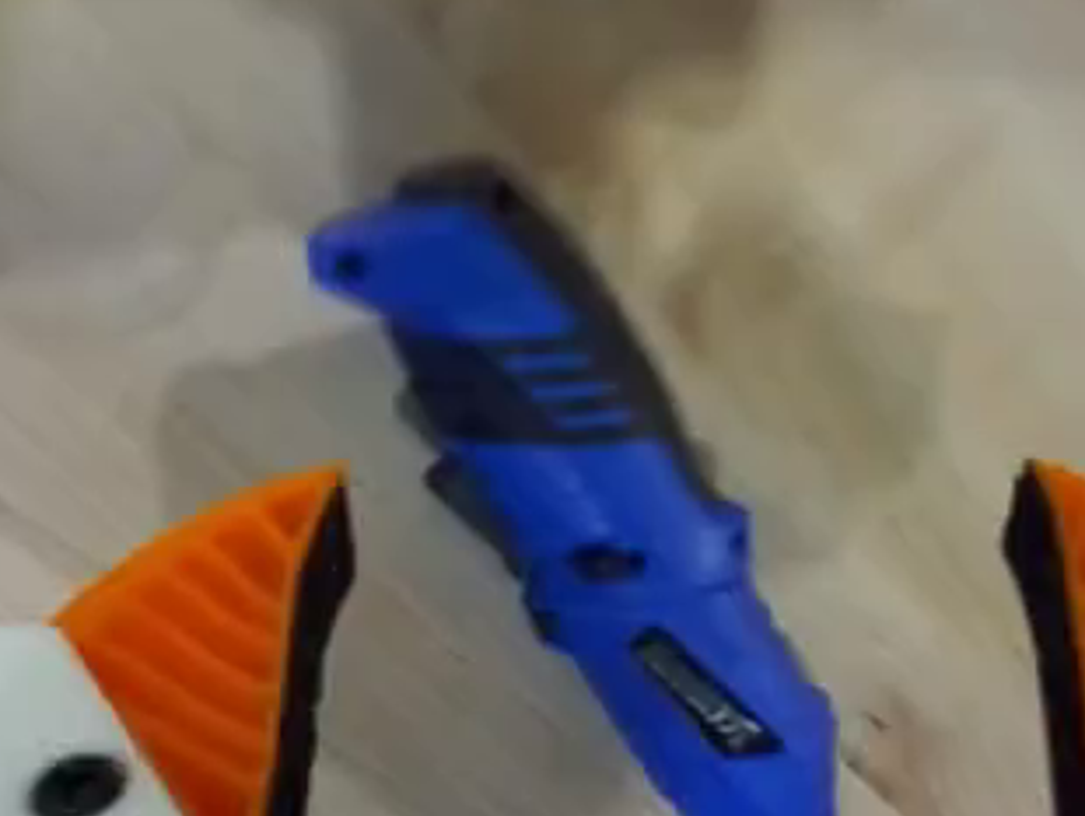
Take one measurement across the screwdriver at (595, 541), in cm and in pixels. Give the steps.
True size ≈ 4.7 cm
Edge pixels: (523, 589), (699, 474)
Size in the image = √((699 - 523)² + (589 - 474)²) = 210 px
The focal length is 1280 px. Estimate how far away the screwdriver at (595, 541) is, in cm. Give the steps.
Depth = focal length · true size / size in the image = 1280 · 4.7 / 210 = 28.6 cm
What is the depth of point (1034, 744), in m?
0.401
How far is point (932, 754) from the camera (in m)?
0.389
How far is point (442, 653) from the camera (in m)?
0.323
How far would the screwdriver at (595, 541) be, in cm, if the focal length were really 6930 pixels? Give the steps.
Depth = focal length · true size / size in the image = 6930 · 4.7 / 210 = 155.1 cm
